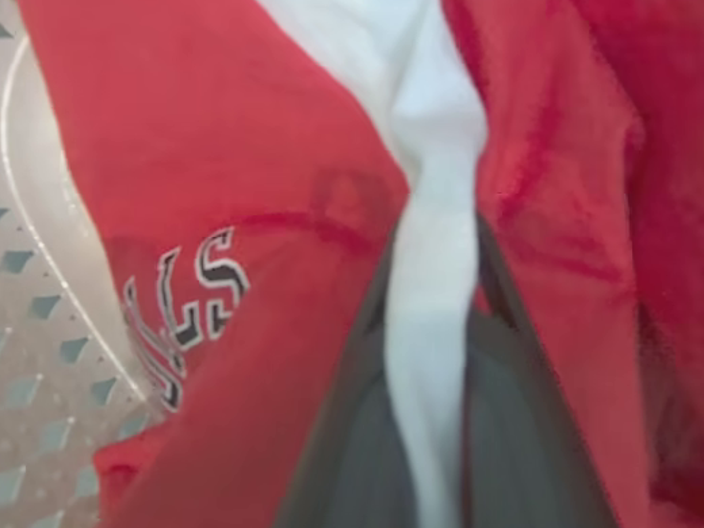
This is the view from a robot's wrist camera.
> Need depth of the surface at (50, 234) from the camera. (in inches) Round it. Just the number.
7
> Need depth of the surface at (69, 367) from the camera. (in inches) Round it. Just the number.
7
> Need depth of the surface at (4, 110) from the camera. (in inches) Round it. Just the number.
6
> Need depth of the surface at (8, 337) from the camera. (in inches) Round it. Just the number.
6
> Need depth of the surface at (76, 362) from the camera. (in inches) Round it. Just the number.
7
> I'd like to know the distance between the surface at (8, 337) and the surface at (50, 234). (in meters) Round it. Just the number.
0.03
